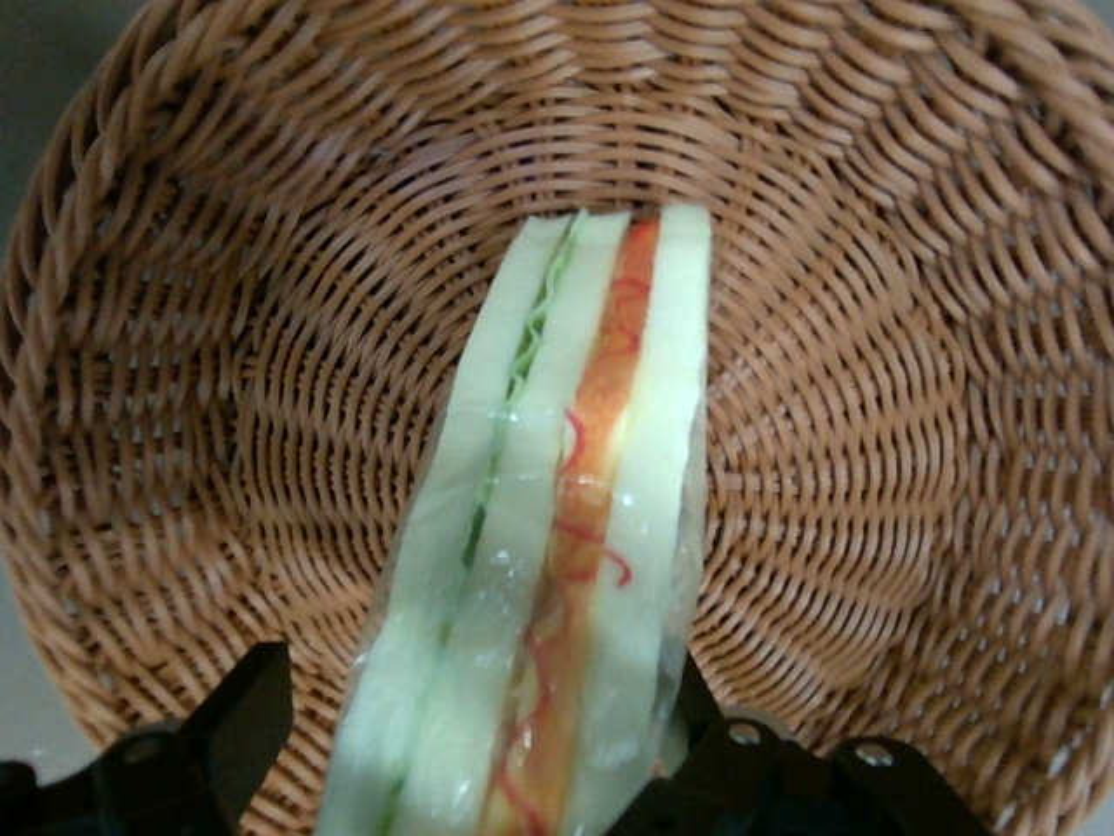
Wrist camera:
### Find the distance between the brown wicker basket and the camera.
18.1 centimetres

